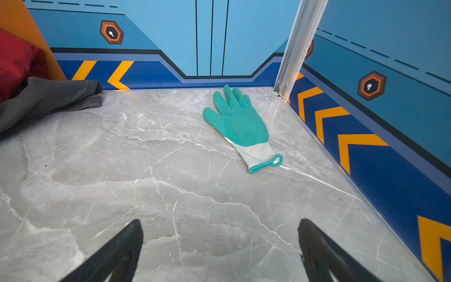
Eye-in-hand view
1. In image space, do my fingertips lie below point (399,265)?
no
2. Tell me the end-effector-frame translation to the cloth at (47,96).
left by 29.6 centimetres, up by 2.2 centimetres, forward by 21.5 centimetres
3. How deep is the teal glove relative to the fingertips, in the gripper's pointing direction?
22.1 centimetres
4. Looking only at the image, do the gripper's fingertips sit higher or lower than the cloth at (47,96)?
lower
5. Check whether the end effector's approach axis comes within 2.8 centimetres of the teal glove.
no
